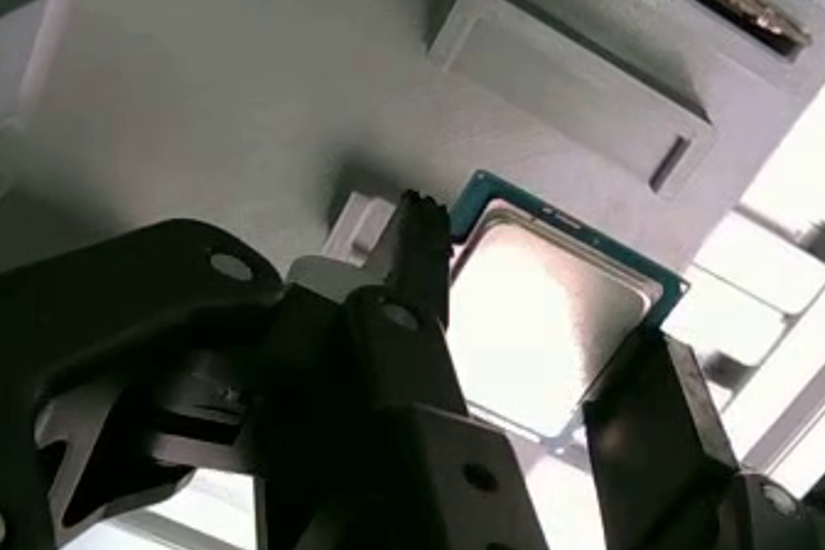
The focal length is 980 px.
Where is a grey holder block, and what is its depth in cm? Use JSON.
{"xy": [492, 42], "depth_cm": 18.7}
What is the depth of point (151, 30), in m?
0.20
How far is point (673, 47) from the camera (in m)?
0.20
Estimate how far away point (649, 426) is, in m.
0.15
